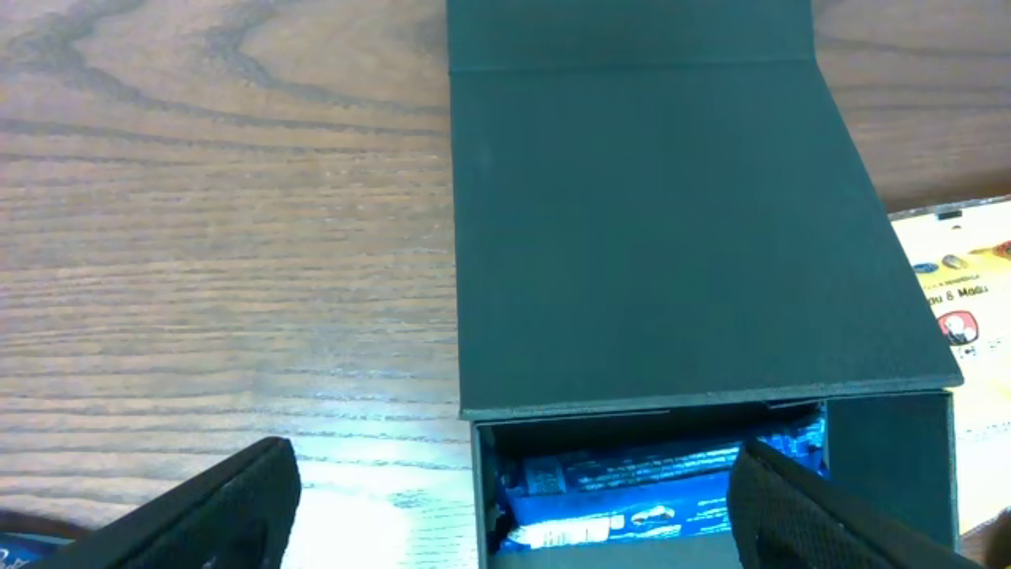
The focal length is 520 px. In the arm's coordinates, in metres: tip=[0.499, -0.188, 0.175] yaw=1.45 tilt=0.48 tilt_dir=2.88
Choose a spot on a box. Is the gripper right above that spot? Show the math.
Box: pixel (661, 174)
Spot straight below the gripper: (487, 380)
Offset right in the image ≈ 0.082 m
Offset up in the image ≈ 0.091 m
Image right, in the arm's axes = (cos(yaw), sin(yaw)) = (cos(1.45), sin(1.45)) = (0.121, 0.993)
Image up, in the arm's axes = (-sin(yaw), cos(yaw)) = (-0.993, 0.121)
Move = offset right × image right + offset up × image up = 0.082 × (0.121, 0.993) + 0.091 × (-0.993, 0.121) = (-0.080, 0.092) m
Target = tip + move = (0.499, -0.188) + (-0.080, 0.092) = (0.419, -0.096) m
Distance to move = √((-0.080)² + 0.092²) = 0.122 m
Lined up (within 0.02 m)? 0.122 ≥ 0.02, so no
